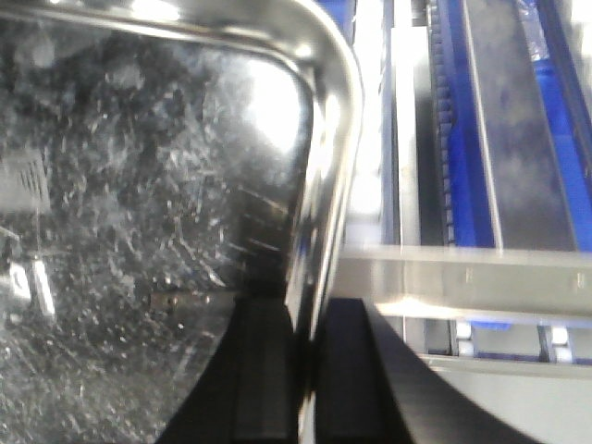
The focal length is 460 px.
the point at (203, 258) to the point at (499, 138) straight line (inches): 7
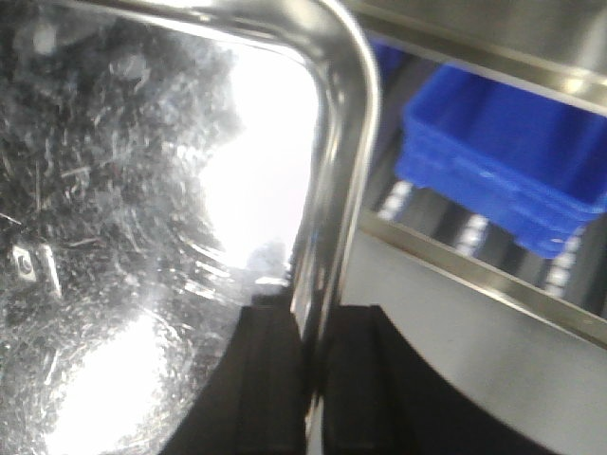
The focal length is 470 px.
the point at (169, 300) to the point at (478, 179) straight line (inches): 28
